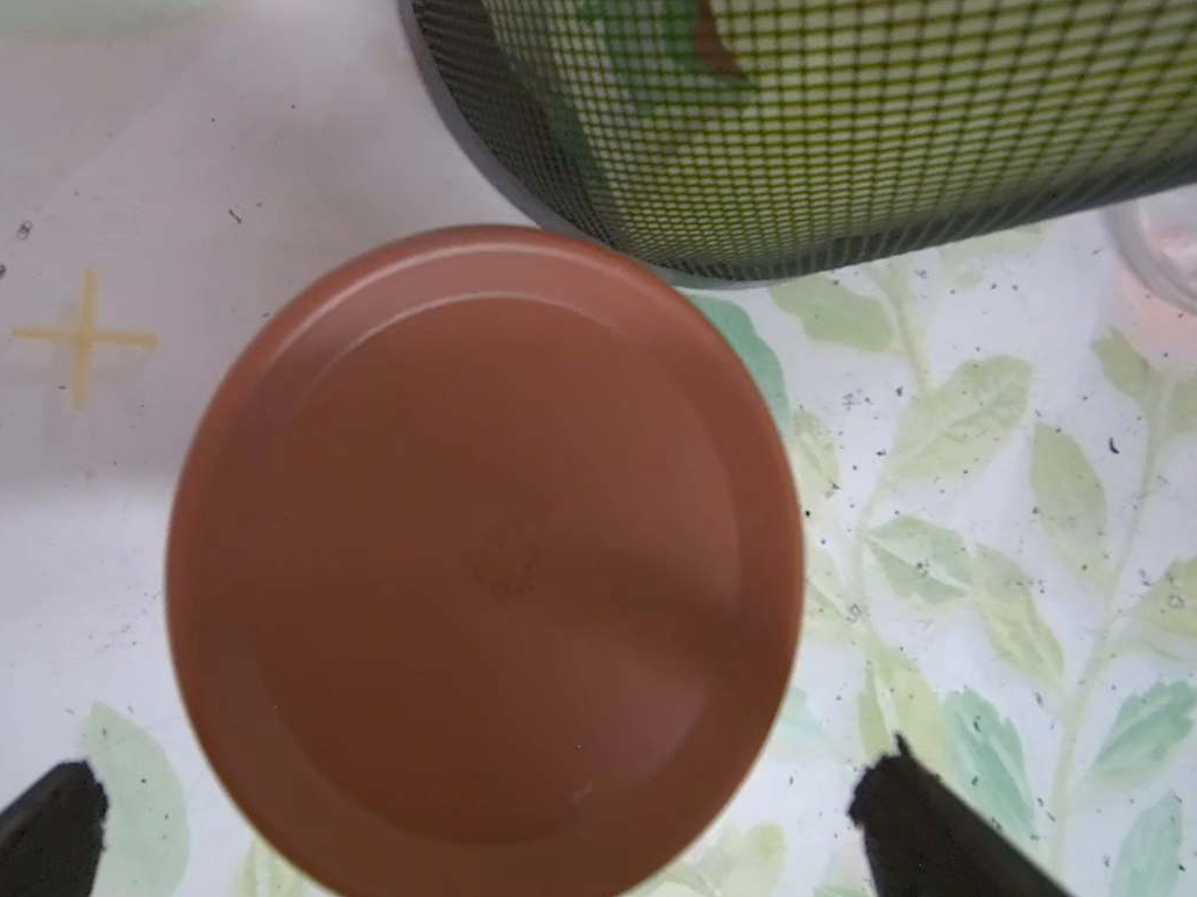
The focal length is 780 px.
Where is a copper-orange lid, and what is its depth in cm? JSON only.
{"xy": [489, 527], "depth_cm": 9.5}
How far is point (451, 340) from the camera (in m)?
0.095
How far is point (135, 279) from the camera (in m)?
0.199
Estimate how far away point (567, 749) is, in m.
0.094
